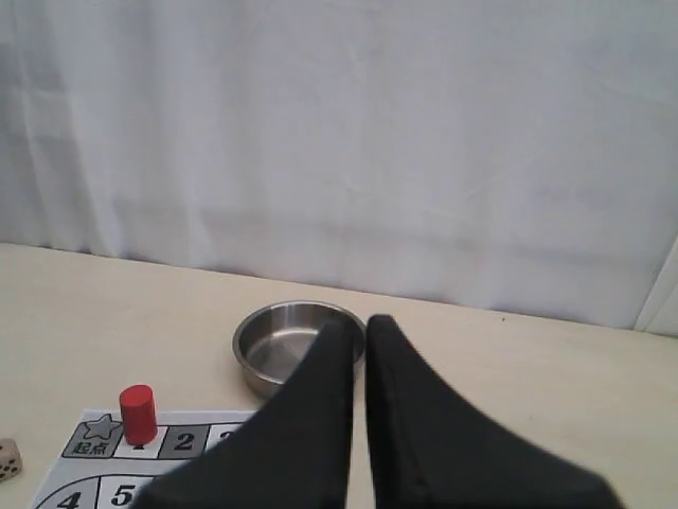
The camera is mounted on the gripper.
Kindly provide the distance between the surface at (214, 315) and the surface at (577, 349). I need it in inches.
Answer: Estimated: 21.3 inches.
Is the surface at (192, 217) nearer to the point the photo was taken from than the surface at (159, 335)? Yes or no?
Answer: no
Depth of the surface at (304, 431) from the viewer, in inches?
Answer: It's 2.8 inches away.
Compute the depth of the surface at (577, 349) in camera coordinates. I need it in inches.
Answer: Its depth is about 30.3 inches.
Give me the depth of the surface at (514, 243). I need it in inches.
Answer: It's roughly 31.5 inches from the lens.
How far from the camera would you say the surface at (214, 315) is, in inches?
Answer: The camera is 31.5 inches from the surface at (214, 315).
From the camera, how far is the surface at (170, 154), in inches?
Answer: About 32.9 inches.
Give an estimate of the distance between the surface at (192, 217) and the surface at (159, 335). I need it in inches.
Answer: Roughly 8.7 inches in a straight line.
